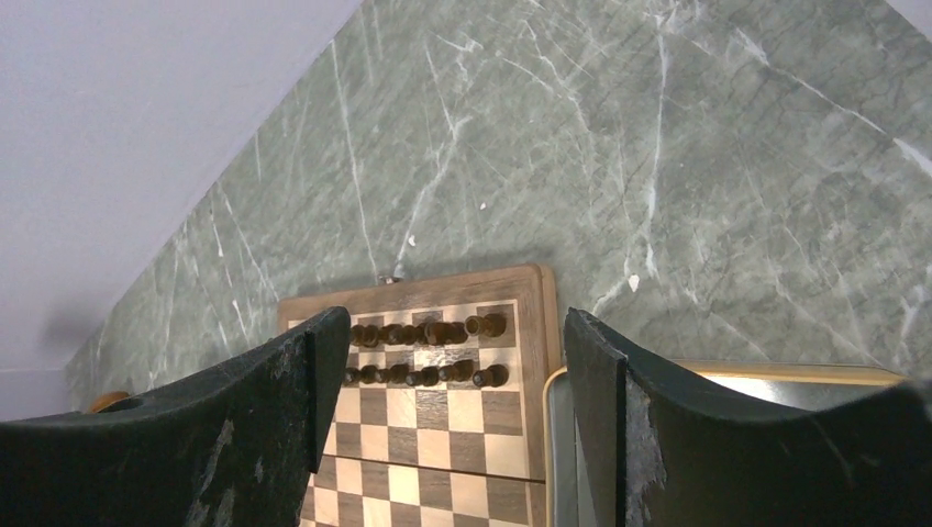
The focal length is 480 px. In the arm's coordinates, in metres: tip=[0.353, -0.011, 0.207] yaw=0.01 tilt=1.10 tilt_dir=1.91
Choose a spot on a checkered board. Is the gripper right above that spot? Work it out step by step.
Checkered board: pixel (364, 493)
Going straight down, the gripper lands at: (630, 323)
Gap right in the picture ~ -0.216 m
Gap up in the picture ~ -0.139 m
Picture right, in the arm's axes = (cos(yaw), sin(yaw)) = (cos(0.01), sin(0.01)) = (1.000, 0.010)
Picture up, in the arm's axes = (-sin(yaw), cos(yaw)) = (-0.010, 1.000)
Move = gap right * picture right + gap up * picture up = -0.216 * (1.000, 0.010) + (-0.139) * (-0.010, 1.000) = (-0.215, -0.141) m
Goal = tip + move = (0.353, -0.011) + (-0.215, -0.141) = (0.138, -0.152) m
Distance to move = sqrt((-0.215)**2 + (-0.141)**2) = 0.257 m
Lined up (within 0.02 m)? 0.257 >= 0.02, so no
